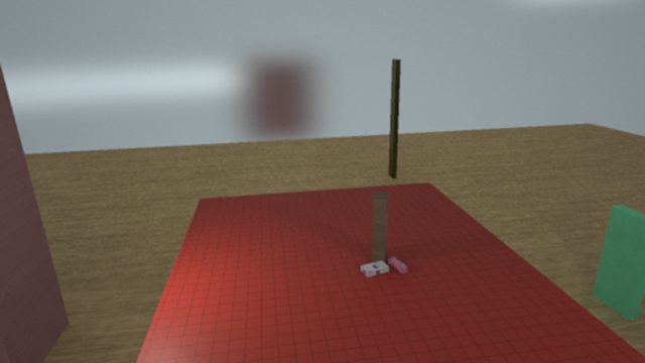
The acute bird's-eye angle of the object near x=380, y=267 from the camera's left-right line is 24°.
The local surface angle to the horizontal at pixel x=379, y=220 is 90°.
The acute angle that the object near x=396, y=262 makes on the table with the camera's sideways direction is 62°.
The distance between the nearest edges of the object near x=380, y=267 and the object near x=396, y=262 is 1.9 cm.
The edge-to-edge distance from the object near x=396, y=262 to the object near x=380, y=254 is 0.8 cm.
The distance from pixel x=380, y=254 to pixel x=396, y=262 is 4.2 cm.
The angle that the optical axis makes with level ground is 19°.
